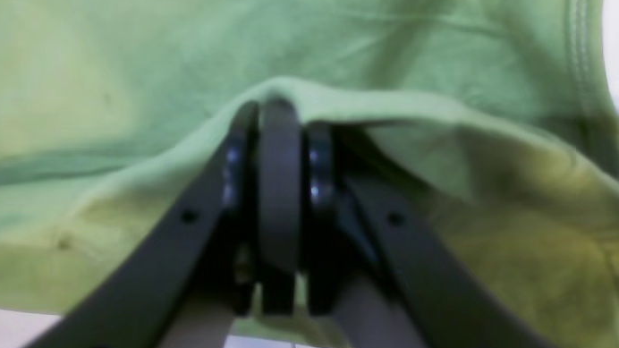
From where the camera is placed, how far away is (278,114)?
104 millimetres

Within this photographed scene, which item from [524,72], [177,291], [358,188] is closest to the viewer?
[177,291]

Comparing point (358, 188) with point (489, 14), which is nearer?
point (358, 188)

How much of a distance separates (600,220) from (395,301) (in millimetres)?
104

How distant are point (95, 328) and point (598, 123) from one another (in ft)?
0.49

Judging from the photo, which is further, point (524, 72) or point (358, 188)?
point (524, 72)

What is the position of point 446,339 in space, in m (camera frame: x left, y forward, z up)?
(-0.017, 0.061, -0.020)

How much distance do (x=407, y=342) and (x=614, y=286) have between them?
0.382 feet

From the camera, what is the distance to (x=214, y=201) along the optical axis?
8.7 centimetres

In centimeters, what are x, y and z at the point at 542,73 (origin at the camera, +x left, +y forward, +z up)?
(-6.9, 14.8, 3.0)

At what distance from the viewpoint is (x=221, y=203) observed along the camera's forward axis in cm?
8.6

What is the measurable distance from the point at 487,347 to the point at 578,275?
0.11m

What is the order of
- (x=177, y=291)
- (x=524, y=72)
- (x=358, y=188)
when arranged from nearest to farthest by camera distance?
(x=177, y=291), (x=358, y=188), (x=524, y=72)

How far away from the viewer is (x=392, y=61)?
0.529ft

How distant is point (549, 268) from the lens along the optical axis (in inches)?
6.03

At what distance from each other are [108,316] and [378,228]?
0.140 ft

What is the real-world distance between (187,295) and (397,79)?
11.5 cm

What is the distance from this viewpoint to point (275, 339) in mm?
223

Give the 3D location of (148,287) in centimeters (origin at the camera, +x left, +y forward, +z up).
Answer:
(2.3, 6.8, -1.6)

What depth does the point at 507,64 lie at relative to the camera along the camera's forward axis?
151 mm

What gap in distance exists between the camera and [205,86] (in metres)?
0.19

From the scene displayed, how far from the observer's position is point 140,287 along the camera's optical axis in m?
0.07
